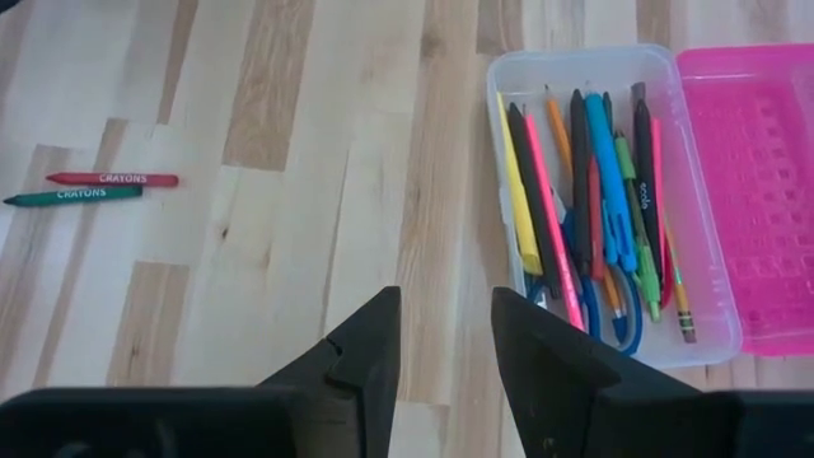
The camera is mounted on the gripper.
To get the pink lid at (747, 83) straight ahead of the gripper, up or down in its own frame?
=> up
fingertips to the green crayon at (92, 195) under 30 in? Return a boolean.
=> true
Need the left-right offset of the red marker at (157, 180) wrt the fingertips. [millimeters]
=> left 187 mm
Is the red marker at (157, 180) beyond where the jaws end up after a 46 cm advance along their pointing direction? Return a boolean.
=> false
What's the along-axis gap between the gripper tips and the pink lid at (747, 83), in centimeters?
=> 25.0 cm
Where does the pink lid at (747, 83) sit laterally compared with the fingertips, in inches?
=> right 10.2 in
